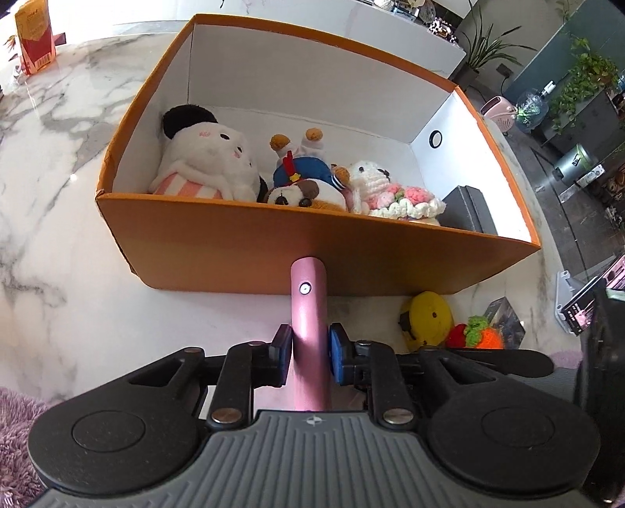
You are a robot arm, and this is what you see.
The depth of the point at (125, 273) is 192 millimetres.
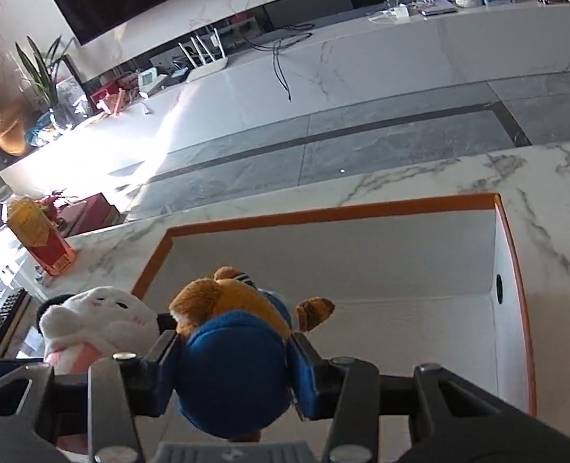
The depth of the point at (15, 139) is 1987 millimetres.
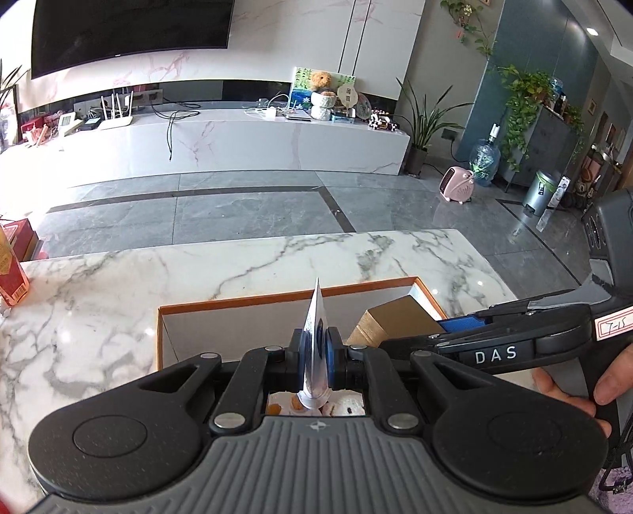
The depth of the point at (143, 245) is 1028 millimetres.
